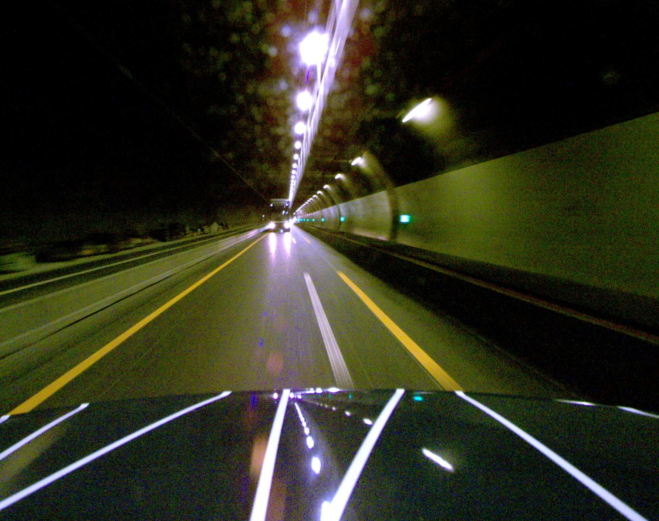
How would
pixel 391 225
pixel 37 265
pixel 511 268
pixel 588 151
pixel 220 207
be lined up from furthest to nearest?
pixel 220 207 > pixel 391 225 > pixel 37 265 > pixel 511 268 > pixel 588 151

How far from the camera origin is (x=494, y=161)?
967cm

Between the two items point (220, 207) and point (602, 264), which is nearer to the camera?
point (602, 264)

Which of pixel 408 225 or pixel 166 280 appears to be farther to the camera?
pixel 408 225

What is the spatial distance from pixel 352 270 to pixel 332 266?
107 centimetres

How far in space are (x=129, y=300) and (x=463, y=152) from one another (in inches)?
400

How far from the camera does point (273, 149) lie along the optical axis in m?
29.5

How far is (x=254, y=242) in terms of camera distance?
2357 centimetres

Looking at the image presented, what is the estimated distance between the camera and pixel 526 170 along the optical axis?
8722mm

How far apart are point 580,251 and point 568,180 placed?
1.51 meters

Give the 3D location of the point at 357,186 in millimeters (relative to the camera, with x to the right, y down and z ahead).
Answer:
(1996, -5688, 25718)

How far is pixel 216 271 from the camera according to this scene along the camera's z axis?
10797mm

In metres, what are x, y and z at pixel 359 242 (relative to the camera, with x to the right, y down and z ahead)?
(1.71, -1.16, 21.30)

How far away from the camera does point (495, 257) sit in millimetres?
10345

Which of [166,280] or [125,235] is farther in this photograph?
[125,235]

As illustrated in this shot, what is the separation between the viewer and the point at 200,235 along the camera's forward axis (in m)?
34.5

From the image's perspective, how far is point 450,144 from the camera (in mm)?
11042

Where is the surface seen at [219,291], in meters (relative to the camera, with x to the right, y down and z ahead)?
(-2.66, 0.73, 7.90)

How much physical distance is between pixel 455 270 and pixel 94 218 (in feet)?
59.3

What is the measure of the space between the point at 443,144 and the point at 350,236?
54.6 ft

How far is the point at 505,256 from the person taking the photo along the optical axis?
9.89 metres

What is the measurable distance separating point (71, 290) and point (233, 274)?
4.30 meters

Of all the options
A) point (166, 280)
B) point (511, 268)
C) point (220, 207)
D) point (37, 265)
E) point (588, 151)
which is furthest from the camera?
point (220, 207)
